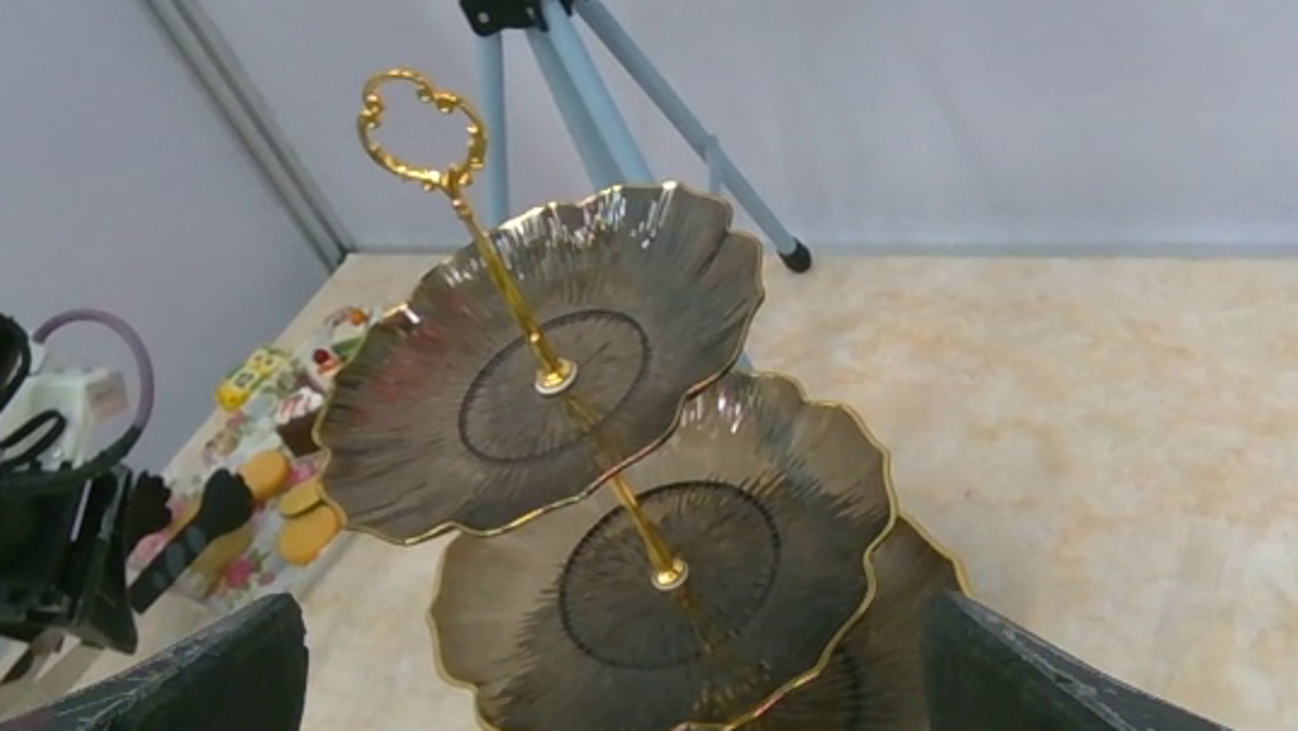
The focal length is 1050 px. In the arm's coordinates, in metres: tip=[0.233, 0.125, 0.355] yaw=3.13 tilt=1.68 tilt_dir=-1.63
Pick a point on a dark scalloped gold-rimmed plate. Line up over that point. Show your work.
Dark scalloped gold-rimmed plate: pixel (464, 452)
Spot straight below the gripper: below the image
Offset right in the image ~ -0.094 m
Offset up in the image ~ 0.175 m
Image right, in the arm's axes = (cos(yaw), sin(yaw)) = (cos(3.13), sin(3.13)) = (-1.000, 0.012)
Image up, in the arm's axes = (-sin(yaw), cos(yaw)) = (-0.012, -1.000)
Move = offset right * image right + offset up * image up = -0.094 * (-1.000, 0.012) + 0.175 * (-0.012, -1.000) = (0.092, -0.176) m
Target = tip + move = (0.233, 0.125) + (0.092, -0.176) = (0.325, -0.051) m
Length of the move = sqrt(0.092**2 + (-0.176)**2) = 0.199 m
Lined up already (within 0.02 m)? 0.199 >= 0.02, so no
